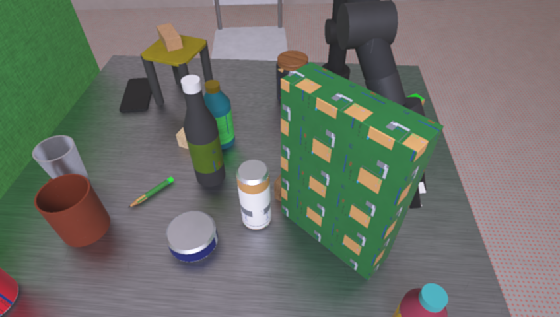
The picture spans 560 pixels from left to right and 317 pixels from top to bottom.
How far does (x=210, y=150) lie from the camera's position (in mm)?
645

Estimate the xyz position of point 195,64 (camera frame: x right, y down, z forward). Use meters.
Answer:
(-0.246, -0.274, 1.035)

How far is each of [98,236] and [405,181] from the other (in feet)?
1.724

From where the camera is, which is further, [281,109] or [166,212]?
[166,212]

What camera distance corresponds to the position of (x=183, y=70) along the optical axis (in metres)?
0.792

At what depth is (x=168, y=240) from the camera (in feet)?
1.925

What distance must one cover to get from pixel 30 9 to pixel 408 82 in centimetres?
95.5

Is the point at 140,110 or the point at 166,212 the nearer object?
the point at 166,212

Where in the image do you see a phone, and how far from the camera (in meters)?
(136, 96), 0.913 meters

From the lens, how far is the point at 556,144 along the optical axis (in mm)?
2161

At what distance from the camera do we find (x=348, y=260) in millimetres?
584

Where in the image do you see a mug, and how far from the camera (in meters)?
[76, 218], 0.573 meters

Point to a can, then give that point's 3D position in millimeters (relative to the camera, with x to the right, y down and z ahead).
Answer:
[191,236], at (-147, 130, 593)

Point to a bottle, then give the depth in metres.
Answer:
(202,135), 0.614 metres

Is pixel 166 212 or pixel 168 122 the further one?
pixel 168 122

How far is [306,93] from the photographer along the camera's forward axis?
0.439m

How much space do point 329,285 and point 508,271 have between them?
1.422m

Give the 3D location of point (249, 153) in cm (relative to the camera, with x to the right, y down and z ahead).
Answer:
(-6.7, -1.1, 77.8)

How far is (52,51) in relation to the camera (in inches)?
35.93

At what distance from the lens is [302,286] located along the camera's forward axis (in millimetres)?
568

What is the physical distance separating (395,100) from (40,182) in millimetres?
699
